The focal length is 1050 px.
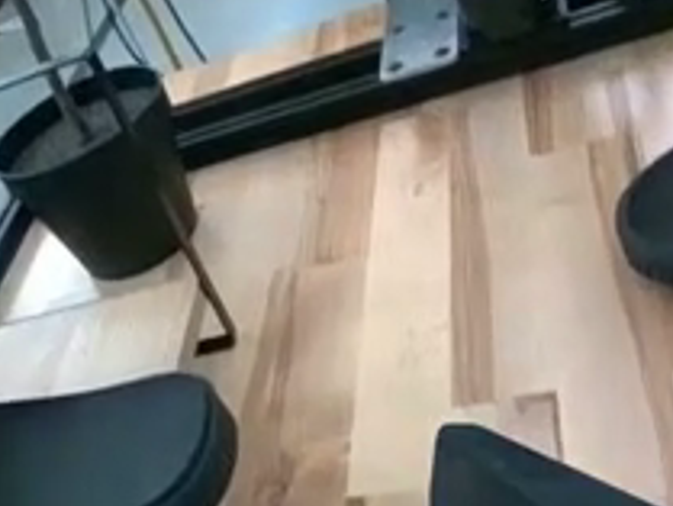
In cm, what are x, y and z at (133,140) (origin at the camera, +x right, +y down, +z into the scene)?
(-12.0, -6.7, 60.8)

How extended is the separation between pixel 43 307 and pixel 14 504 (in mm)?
217

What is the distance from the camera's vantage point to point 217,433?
483 mm

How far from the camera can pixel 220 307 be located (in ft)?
1.907

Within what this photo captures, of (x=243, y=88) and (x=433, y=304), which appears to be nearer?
(x=433, y=304)

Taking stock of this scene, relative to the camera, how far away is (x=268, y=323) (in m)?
0.585

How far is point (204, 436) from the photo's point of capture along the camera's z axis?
480 millimetres

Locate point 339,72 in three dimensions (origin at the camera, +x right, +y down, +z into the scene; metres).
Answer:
(-0.002, -0.126, 0.757)

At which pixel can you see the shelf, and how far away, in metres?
(94, 340), 0.556 metres

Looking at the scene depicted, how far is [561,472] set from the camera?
97mm

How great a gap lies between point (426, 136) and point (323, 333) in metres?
0.179

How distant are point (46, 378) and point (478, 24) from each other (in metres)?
0.349

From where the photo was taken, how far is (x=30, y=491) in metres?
0.477

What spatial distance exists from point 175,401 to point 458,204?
205 millimetres

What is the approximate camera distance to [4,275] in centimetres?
71.3

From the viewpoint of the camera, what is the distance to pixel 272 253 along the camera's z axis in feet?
2.111
